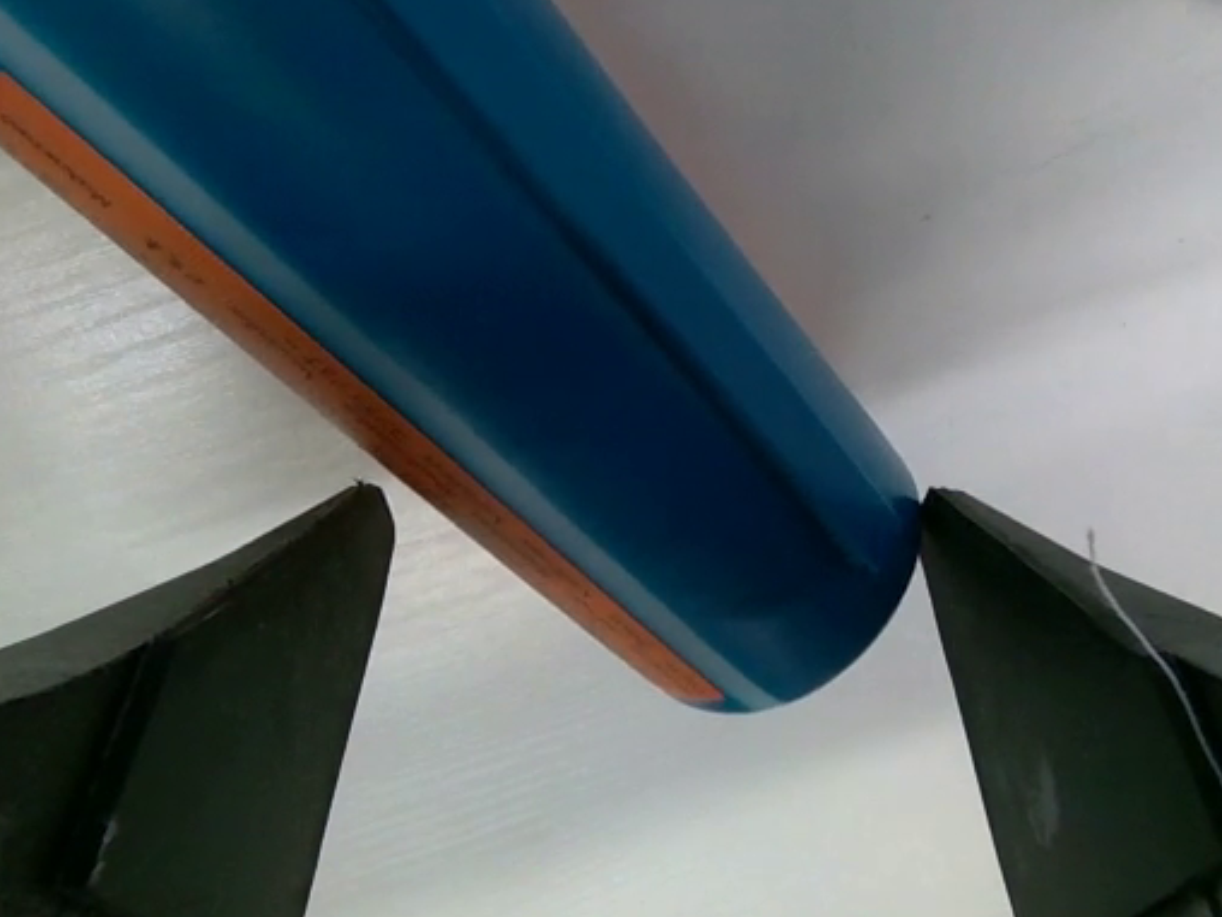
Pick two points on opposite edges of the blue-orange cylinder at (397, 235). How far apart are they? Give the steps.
Real span ≈ 4.9 cm
Opposite edges: (280, 376), (569, 29)
Apparent span = √((569 - 280)² + (376 - 29)²) = 452 px
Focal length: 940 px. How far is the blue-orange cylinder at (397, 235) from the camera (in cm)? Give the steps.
Distance from the camera = focal length · real span / apparent span = 940 · 4.9 / 452 = 10.2 cm
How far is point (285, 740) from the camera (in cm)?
11.0
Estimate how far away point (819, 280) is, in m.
0.167
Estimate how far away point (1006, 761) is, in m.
0.113
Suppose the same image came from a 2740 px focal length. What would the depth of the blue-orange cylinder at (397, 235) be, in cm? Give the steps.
Distance from the camera = focal length · real span / apparent span = 2740 · 4.9 / 452 = 29.7 cm
